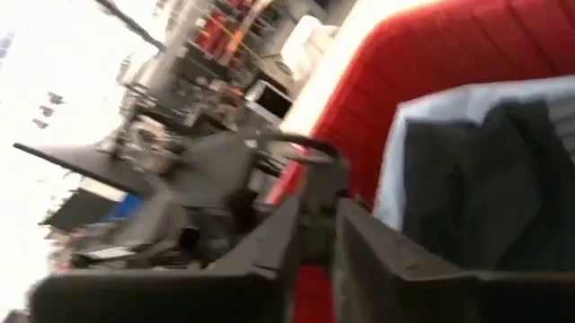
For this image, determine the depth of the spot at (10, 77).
About 126 inches
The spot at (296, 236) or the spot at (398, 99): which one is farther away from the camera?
The spot at (398, 99)
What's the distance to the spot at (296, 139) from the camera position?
About 10 inches
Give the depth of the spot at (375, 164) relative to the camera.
About 16 inches
